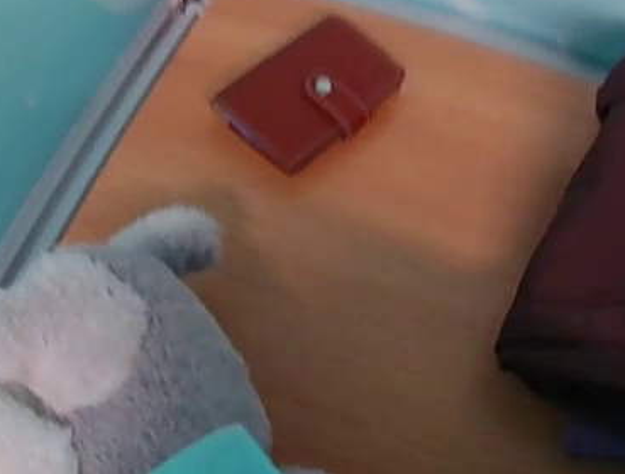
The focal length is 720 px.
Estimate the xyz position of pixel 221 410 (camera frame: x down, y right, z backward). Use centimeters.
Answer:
(6.8, -3.6, -27.3)

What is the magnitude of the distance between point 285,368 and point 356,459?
62 millimetres

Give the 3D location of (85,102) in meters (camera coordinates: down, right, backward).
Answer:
(-0.100, -0.169, -0.507)

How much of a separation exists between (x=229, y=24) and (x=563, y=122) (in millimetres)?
243

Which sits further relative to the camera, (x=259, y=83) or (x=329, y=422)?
(x=259, y=83)

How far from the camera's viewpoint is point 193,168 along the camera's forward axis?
0.432 metres

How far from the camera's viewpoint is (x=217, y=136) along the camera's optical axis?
44.5 cm

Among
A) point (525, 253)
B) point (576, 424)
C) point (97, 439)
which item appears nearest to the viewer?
point (97, 439)

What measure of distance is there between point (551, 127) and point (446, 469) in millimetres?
235

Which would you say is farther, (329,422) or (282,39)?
(282,39)

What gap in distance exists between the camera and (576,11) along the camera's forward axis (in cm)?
48.4

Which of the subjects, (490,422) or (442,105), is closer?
(490,422)

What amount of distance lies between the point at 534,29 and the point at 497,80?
82mm

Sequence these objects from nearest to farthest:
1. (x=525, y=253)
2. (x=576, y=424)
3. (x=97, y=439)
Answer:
1. (x=97, y=439)
2. (x=576, y=424)
3. (x=525, y=253)

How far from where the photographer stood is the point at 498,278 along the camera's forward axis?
0.398 metres

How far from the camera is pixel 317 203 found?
0.421 metres

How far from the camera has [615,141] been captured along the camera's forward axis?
1.197 feet

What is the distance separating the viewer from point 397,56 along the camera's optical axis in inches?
18.84

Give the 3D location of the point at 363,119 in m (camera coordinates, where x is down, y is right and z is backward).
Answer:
(-0.072, 0.031, -0.432)

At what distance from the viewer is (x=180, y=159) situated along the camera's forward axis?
0.436 m

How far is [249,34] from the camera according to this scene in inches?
19.26

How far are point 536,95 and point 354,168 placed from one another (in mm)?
142

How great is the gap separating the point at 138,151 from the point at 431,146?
0.603 ft
